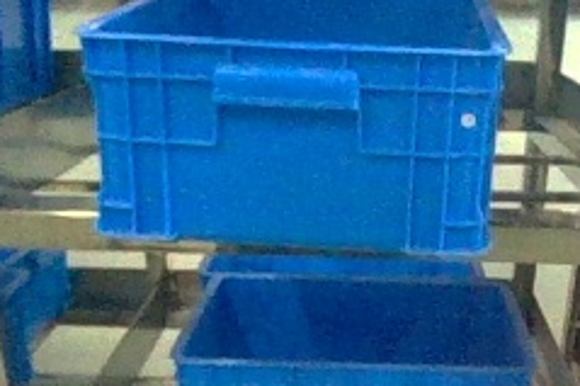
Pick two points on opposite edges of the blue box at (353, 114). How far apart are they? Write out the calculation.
True size ≈ 30.3 cm
Endpoints: (95, 104), (495, 120)
Apparent size = √((495 − 95)² + (120 − 104)²) = 400 px
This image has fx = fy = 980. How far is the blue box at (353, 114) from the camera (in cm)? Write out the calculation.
Depth = focal length × true size ÷ apparent size = 980 × 30.3 ÷ 400 = 74.2 cm
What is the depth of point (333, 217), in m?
0.761
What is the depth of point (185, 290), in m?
1.752
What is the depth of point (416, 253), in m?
0.774
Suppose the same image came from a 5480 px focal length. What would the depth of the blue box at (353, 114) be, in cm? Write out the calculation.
Depth = focal length × true size ÷ apparent size = 5480 × 30.3 ÷ 400 = 415.1 cm
